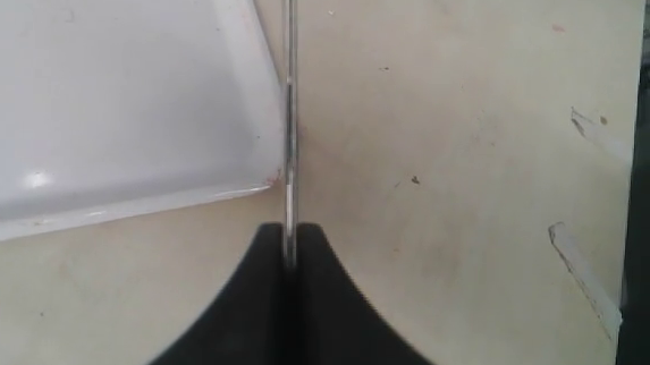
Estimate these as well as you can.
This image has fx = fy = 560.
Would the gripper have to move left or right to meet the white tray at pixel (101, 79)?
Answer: The white tray at pixel (101, 79)? left.
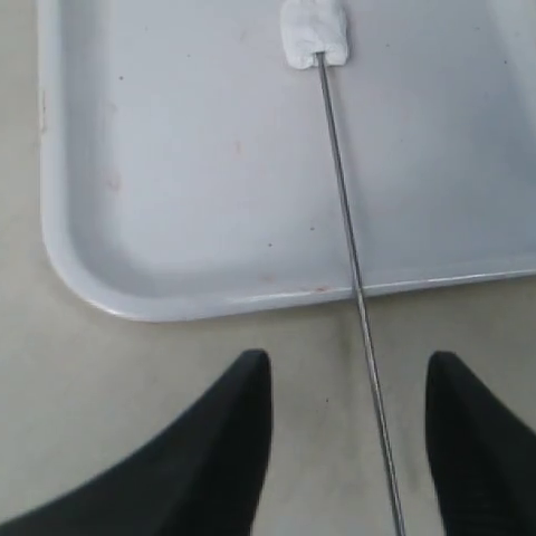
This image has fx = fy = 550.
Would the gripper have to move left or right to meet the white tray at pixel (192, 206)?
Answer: The white tray at pixel (192, 206)? left.
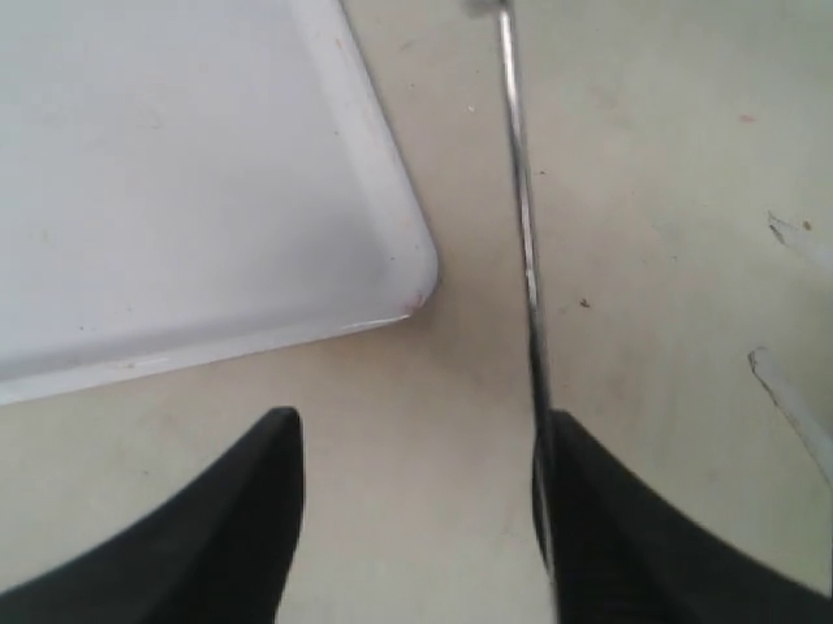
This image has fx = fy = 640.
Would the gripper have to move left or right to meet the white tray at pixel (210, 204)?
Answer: The white tray at pixel (210, 204)? left.
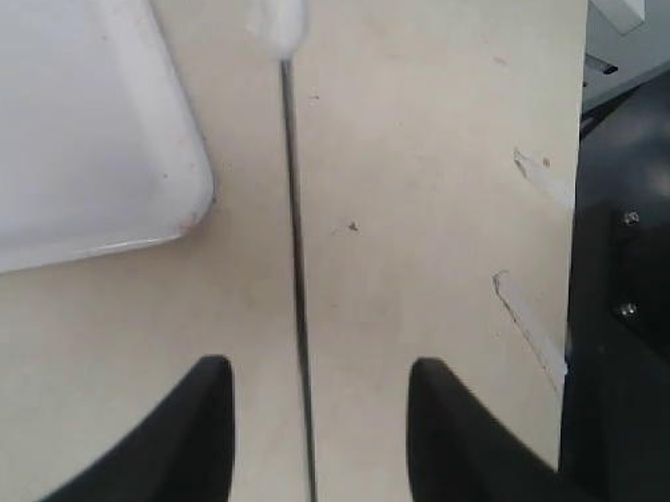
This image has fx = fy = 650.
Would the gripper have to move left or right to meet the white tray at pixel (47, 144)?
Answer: The white tray at pixel (47, 144)? left.
